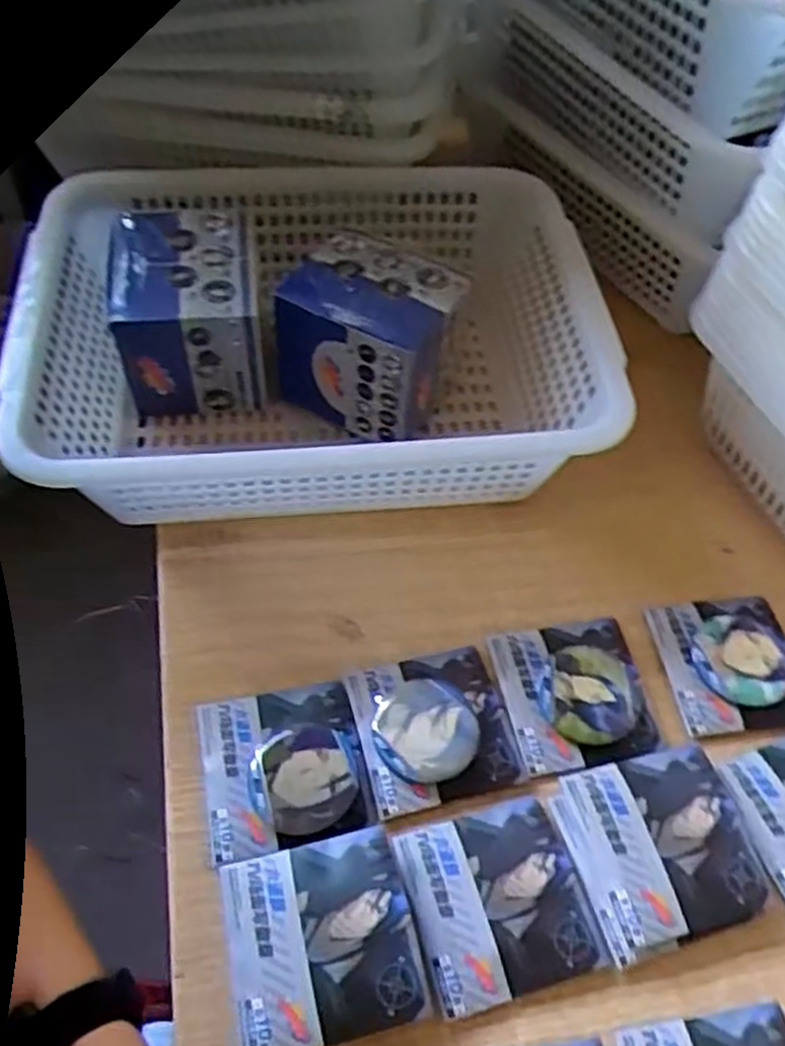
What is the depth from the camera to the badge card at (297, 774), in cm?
42.1
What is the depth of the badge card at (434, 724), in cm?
43.5
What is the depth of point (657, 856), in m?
0.397
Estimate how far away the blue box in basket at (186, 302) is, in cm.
54.8
